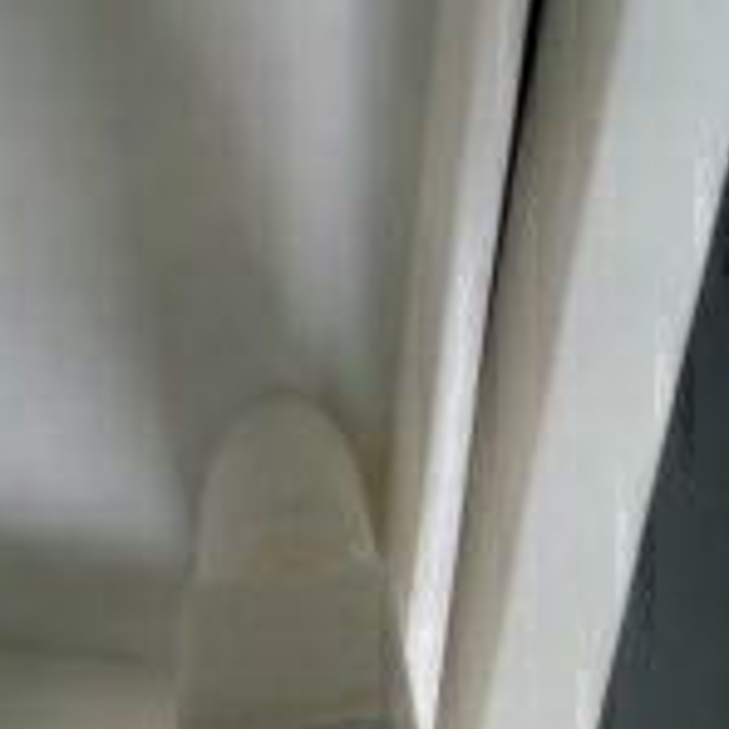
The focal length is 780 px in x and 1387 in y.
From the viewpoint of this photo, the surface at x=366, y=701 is 9.9 cm away.
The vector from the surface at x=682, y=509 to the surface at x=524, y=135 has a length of 6.6 cm.
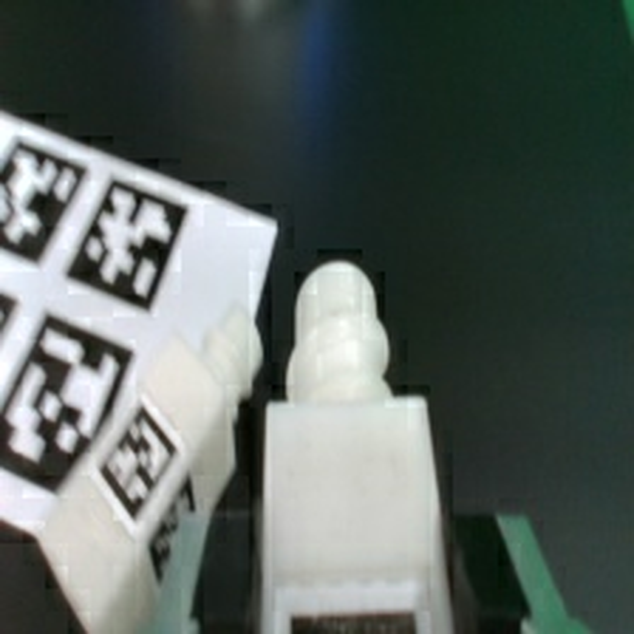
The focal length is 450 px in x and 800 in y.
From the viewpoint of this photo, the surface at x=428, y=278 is 25.5 cm away.
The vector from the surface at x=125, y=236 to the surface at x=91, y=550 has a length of 12.4 cm.
